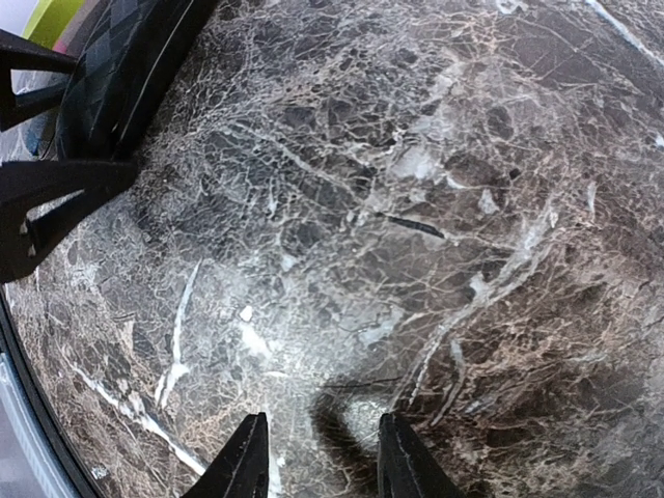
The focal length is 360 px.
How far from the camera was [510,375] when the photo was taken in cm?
8.3

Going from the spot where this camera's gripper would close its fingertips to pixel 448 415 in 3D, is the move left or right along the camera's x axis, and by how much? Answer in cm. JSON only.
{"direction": "right", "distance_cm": 3.5}

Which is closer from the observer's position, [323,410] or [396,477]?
[396,477]

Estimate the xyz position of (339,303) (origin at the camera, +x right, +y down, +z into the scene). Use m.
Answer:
(0.005, 0.016, 0.108)

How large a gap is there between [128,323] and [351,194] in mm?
127

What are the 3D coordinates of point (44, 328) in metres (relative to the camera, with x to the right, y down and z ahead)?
(-0.214, 0.060, 0.211)

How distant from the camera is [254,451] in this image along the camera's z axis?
3.14 inches

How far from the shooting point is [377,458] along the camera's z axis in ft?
0.314

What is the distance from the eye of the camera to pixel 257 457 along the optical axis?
0.084 meters

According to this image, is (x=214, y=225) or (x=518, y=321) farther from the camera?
(x=214, y=225)

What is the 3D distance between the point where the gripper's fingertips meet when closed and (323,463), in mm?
22

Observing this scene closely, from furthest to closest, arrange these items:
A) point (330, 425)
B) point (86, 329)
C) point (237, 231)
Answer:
point (86, 329) → point (237, 231) → point (330, 425)

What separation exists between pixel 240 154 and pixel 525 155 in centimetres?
10.1

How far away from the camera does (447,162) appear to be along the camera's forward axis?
0.097m

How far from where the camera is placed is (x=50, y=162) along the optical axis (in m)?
0.114

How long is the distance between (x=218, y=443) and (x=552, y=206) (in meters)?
0.144

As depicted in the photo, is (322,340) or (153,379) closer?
(322,340)

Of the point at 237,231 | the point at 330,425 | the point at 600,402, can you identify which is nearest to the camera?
the point at 600,402

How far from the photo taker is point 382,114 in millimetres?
108

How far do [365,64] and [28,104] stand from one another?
0.659ft

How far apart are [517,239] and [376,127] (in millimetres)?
55

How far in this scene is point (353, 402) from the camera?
102 millimetres

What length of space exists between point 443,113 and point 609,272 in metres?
0.067

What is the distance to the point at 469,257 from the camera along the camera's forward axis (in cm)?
9.2

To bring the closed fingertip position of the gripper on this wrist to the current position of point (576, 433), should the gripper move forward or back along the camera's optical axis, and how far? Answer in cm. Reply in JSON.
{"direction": "back", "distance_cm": 2.2}

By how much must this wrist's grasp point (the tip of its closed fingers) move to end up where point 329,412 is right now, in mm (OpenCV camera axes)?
(2, 0, 12)

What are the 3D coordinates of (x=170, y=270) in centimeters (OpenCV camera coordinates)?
(-6.5, 0.9, 14.4)
